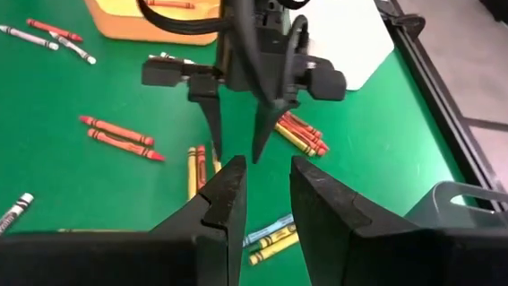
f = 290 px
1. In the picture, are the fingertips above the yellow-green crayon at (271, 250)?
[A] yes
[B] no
[A] yes
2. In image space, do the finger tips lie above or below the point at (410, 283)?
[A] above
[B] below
[A] above
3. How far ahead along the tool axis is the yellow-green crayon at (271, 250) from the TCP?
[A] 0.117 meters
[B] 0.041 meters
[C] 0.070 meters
[A] 0.117 meters
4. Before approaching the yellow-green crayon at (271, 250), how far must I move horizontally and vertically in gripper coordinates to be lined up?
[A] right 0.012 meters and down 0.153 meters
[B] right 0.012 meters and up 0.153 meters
[A] right 0.012 meters and down 0.153 meters
